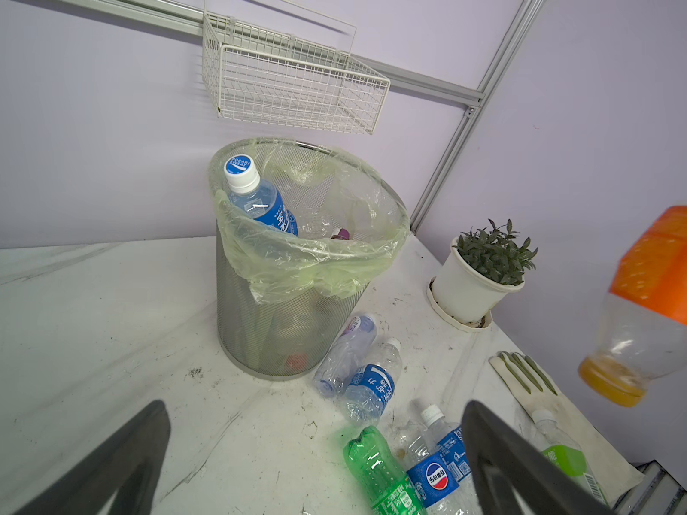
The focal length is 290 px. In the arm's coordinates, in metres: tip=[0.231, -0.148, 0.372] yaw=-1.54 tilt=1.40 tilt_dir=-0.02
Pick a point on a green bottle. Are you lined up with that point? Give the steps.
Green bottle: pixel (372, 464)
Spot straight below the gripper: below the picture
Offset right in the picture ~ 0.164 m
Offset up in the picture ~ 0.104 m
Picture right, in the arm's axes = (cos(yaw), sin(yaw)) = (cos(-1.54), sin(-1.54)) = (0.031, -1.000)
Picture up, in the arm's axes = (-sin(yaw), cos(yaw)) = (1.000, 0.031)
Move = offset right * picture right + offset up * picture up = 0.164 * (0.031, -1.000) + 0.104 * (1.000, 0.031) = (0.109, -0.161) m
New position = tip + move = (0.231, -0.148) + (0.109, -0.161) = (0.340, -0.309) m
Distance to move = sqrt(0.109**2 + (-0.161)**2) = 0.194 m
Lined up (within 0.02 m)? 0.194 >= 0.02, so no
